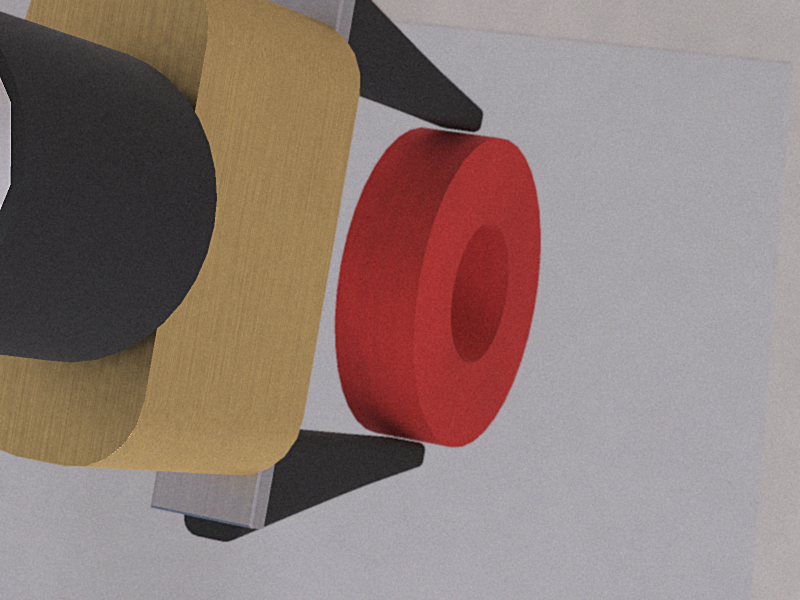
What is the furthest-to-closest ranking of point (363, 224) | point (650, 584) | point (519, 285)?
point (650, 584)
point (519, 285)
point (363, 224)

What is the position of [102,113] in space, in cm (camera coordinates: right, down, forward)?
(-4.7, -2.9, 43.6)

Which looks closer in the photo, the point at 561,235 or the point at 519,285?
the point at 519,285

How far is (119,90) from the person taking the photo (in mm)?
447

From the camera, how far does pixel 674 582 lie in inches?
36.98

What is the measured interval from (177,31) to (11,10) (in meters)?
0.53

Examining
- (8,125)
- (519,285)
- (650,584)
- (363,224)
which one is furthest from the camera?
(650,584)

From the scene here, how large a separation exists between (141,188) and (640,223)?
1.781 ft

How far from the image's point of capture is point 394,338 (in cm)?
59.8

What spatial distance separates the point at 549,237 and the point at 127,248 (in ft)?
1.76

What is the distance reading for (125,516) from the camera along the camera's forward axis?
37.20 inches

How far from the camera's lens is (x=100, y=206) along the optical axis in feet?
1.42

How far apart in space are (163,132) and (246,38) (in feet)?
0.13

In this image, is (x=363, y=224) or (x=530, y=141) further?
(x=530, y=141)

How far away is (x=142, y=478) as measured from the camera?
3.111 feet

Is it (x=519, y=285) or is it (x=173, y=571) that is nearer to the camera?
(x=519, y=285)

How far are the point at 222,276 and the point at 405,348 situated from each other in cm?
11.1

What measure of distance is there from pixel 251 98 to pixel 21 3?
517 millimetres

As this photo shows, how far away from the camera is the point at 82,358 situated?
471 mm

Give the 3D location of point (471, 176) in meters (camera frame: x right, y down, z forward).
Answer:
(0.016, -0.027, 0.612)

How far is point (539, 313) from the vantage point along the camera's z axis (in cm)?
96.4

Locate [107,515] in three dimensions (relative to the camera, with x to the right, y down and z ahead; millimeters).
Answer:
(-99, 73, 945)

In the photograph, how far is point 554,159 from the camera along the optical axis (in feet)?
3.21
